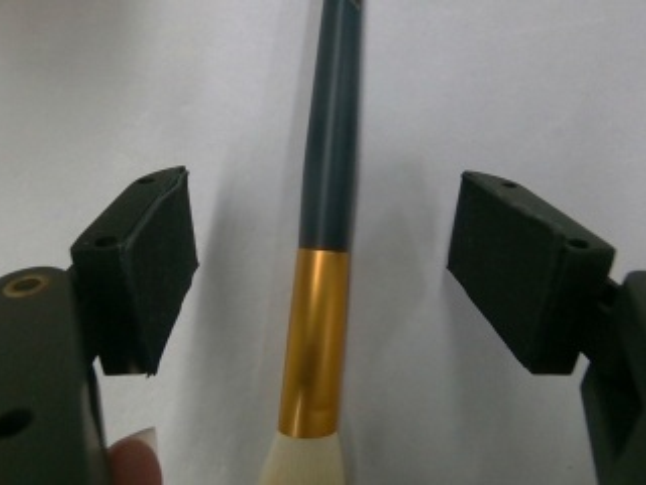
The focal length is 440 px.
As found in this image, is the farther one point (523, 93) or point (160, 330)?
point (523, 93)

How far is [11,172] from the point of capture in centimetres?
11.7

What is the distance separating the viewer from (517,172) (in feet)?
0.38

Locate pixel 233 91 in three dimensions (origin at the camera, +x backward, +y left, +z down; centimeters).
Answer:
(-11.6, 2.4, -4.0)

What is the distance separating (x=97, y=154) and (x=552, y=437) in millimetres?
143

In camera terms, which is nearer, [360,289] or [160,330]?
[160,330]

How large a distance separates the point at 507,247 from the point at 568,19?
0.07 m

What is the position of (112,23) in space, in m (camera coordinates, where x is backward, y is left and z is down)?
(-0.115, 0.057, -0.060)

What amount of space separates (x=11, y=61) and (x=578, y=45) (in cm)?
15.2

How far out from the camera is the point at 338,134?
4.25 inches

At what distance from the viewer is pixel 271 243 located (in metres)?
0.12

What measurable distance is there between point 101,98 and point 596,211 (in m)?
0.14

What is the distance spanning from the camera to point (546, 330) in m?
0.08

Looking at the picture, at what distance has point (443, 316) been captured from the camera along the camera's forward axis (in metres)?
0.12

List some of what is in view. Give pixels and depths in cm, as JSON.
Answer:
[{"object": "brush", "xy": [328, 243], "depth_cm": 10.7}]

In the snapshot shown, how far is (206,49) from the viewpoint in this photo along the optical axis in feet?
0.38

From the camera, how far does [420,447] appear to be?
11.8 cm
